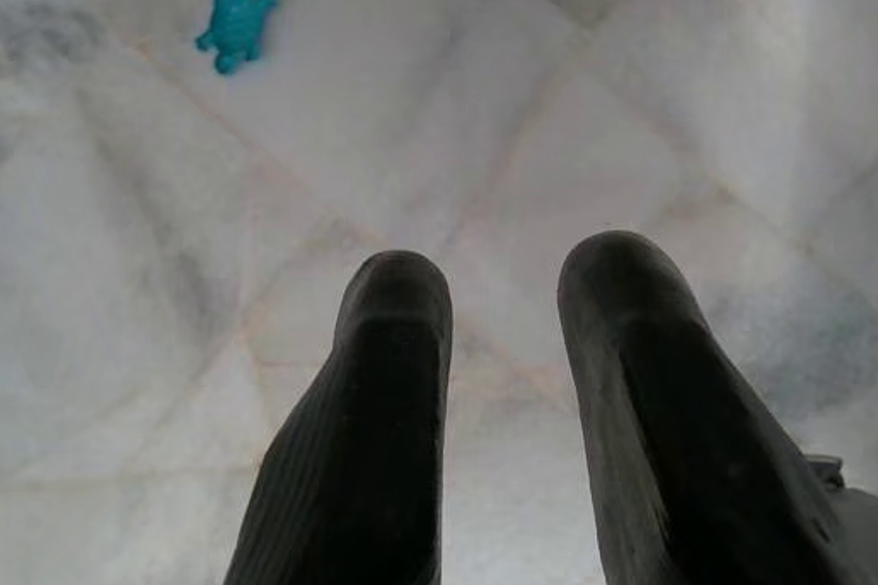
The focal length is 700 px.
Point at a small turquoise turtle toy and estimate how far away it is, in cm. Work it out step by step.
Pixel: (236, 21)
Edges: (207, 23), (265, 34)
Size in pixels = √((265 − 207)² + (34 − 23)²) = 59 px
Physical size ≈ 6.0 cm
Depth = focal length × physical size ÷ size in pixels = 700 × 6.0 ÷ 59 = 71.2 cm
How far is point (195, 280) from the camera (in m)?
0.690
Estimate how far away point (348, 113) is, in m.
0.678
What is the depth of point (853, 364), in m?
0.619
